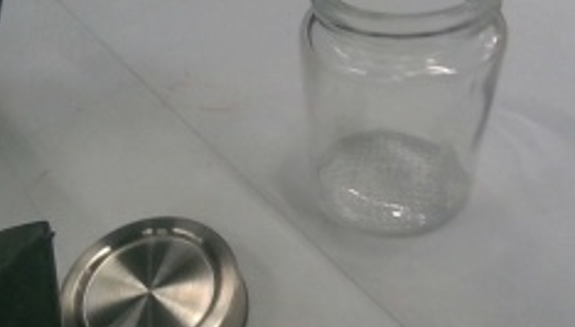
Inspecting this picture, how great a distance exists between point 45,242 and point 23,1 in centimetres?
41.3

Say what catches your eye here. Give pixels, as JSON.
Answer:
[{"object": "jar", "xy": [404, 87]}]

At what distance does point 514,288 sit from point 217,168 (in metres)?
0.15

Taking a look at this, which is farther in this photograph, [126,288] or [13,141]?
[13,141]

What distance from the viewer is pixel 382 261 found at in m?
0.22

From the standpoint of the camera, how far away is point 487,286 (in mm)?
207

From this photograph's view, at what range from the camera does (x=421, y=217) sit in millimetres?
233

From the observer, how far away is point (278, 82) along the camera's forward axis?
328mm

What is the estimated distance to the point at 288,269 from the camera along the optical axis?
22.4 cm

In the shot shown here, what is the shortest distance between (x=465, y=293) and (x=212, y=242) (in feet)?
0.34

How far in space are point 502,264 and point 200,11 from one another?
281mm

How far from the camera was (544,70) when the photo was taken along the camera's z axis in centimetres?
31.2

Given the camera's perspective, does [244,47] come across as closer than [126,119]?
No

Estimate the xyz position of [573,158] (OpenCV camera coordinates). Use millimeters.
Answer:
(134, -2, 255)

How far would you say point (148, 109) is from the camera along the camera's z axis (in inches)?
12.53

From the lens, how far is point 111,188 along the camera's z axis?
0.27 metres

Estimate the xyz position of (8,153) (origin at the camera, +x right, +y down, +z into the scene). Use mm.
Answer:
(-159, -5, 299)

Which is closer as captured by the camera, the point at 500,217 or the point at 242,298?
the point at 242,298
